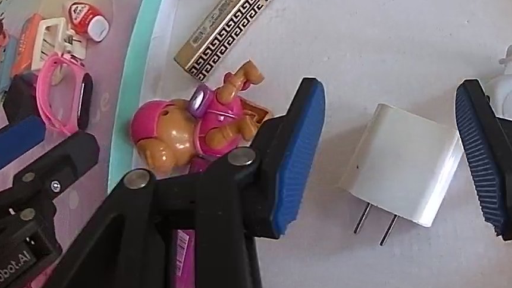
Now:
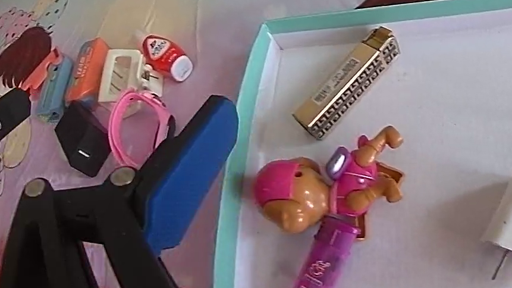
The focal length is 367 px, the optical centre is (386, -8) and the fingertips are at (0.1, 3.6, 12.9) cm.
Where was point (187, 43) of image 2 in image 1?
[104, 5]
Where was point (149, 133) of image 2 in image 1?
[73, 94]
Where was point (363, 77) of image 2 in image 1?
[239, 16]
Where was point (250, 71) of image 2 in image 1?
[141, 21]
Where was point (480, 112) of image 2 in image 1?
[354, 43]
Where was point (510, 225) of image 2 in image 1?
[364, 172]
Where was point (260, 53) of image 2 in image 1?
[151, 2]
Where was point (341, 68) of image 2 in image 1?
[217, 8]
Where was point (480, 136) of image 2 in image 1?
[353, 70]
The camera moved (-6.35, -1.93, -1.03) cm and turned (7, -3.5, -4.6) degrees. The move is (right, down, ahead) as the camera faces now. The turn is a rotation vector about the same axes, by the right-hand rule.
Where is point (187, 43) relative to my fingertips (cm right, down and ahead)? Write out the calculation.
Same point in image 1: (104, 5)
Lens distortion: too large to triangulate
Depth by eye ~ 27.4 cm
Right of the camera ~ -16.8 cm
Down from the camera ~ 4.3 cm
From the fingertips = (right, down, depth) - fingertips = (-16.8, 4.3, 27.4) - (0.1, 3.6, 12.9) = (-16.9, 0.7, 14.5) cm
Would the fingertips close on that exact spot? no
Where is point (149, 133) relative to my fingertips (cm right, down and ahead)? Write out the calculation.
Same point in image 1: (73, 94)
Lens distortion: too large to triangulate
Depth by eye ~ 21.6 cm
Right of the camera ~ -17.6 cm
Down from the camera ~ 10.5 cm
From the fingertips = (right, down, depth) - fingertips = (-17.6, 10.5, 21.6) - (0.1, 3.6, 12.9) = (-17.7, 6.9, 8.7) cm
Would the fingertips close on that exact spot? no
